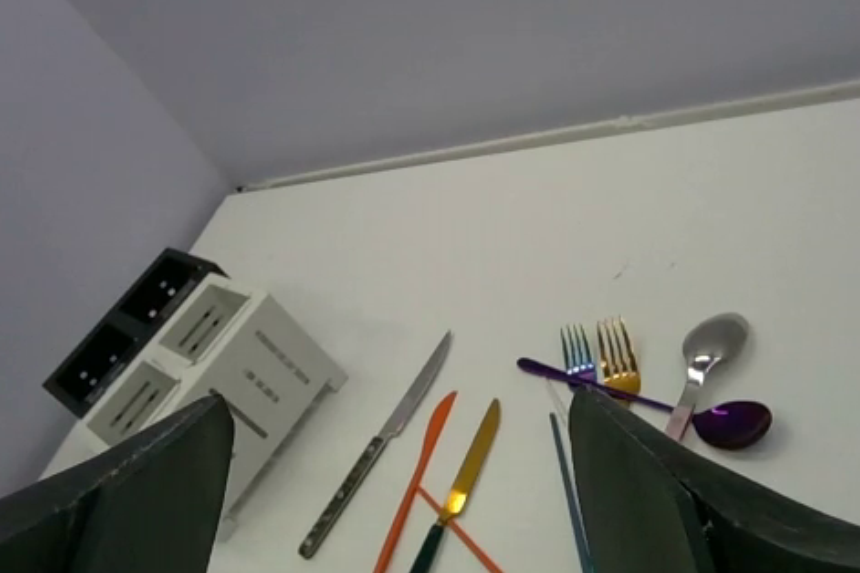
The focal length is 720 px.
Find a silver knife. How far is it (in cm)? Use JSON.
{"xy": [377, 444], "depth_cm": 61.9}
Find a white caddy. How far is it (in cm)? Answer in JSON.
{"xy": [230, 371], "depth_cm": 60.5}
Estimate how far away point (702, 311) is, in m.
0.556
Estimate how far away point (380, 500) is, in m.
0.583
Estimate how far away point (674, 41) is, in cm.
68.6
